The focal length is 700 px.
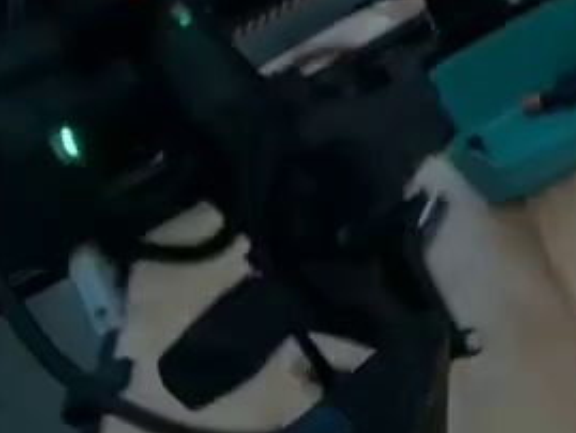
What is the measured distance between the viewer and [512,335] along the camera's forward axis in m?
0.363

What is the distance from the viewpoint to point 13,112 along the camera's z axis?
0.244 m

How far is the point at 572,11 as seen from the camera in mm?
439

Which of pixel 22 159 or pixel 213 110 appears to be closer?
pixel 22 159

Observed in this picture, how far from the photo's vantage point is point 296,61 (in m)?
0.749

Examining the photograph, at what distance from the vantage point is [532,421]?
1.063 feet

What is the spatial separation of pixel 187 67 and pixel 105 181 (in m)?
0.060

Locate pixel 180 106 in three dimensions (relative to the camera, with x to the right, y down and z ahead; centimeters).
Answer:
(-4.0, -4.4, 29.1)

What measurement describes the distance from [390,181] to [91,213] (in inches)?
4.29

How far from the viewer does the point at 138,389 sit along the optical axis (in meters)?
0.530

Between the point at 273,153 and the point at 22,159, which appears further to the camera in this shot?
the point at 273,153

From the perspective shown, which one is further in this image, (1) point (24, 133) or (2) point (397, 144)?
(2) point (397, 144)

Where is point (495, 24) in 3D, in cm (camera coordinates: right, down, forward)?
(16.0, -14.9, 52.0)

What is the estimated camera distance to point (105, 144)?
26.2 centimetres

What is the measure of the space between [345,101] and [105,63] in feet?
0.290

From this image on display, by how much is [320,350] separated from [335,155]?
18.8 centimetres

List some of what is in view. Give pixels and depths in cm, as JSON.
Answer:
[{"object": "green tray", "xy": [547, 151], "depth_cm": 39.5}]

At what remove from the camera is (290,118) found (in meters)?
0.290
